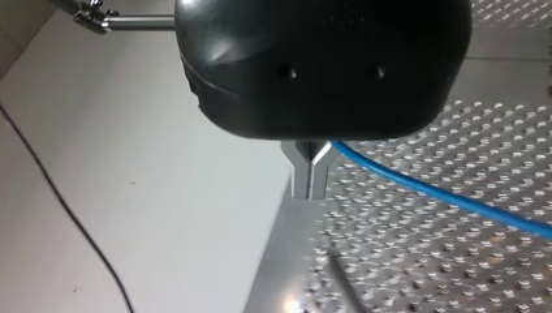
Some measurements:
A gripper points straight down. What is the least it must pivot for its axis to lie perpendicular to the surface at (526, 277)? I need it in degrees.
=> 1°
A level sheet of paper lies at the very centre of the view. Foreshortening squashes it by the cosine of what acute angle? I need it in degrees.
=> 38°
